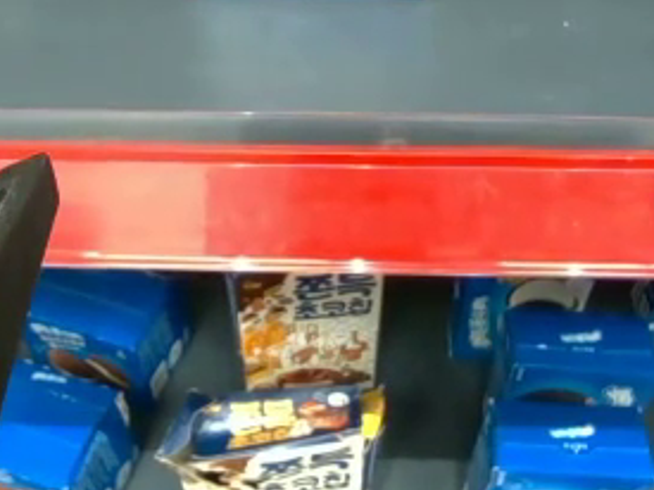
Comparing point (536, 303) with point (184, 431), the object at greater depth is point (536, 303).
Out of point (236, 484) and point (488, 98), closest to the camera is point (488, 98).
Along the camera's viewing axis, point (315, 289) is 52 centimetres out.
